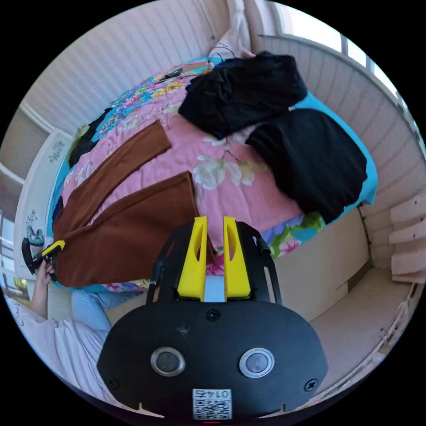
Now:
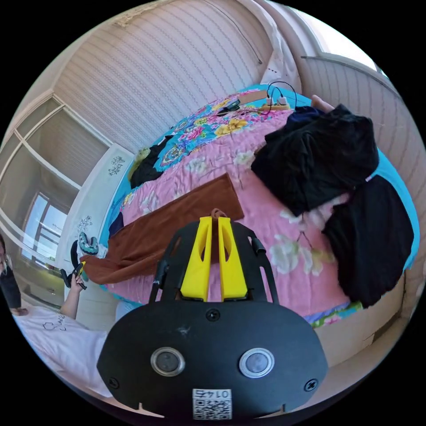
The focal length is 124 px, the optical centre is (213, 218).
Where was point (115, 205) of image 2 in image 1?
[56, 192]
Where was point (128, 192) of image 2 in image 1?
[67, 174]
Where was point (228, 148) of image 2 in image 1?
[160, 104]
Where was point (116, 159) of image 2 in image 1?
[56, 145]
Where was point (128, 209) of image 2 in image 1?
[67, 188]
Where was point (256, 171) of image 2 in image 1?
[183, 113]
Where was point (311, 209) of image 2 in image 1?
[235, 132]
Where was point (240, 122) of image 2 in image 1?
[178, 84]
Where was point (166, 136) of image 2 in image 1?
[106, 110]
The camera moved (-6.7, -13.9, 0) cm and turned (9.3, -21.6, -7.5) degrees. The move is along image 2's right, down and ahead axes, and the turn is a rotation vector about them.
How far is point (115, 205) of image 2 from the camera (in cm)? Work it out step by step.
In image 1: (56, 192)
Lens distortion: too large to triangulate
Depth by eye ≈ 113.2 cm
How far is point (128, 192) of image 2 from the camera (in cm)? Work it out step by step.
In image 1: (67, 174)
Lens distortion: too large to triangulate
Depth by eye ≈ 104.8 cm
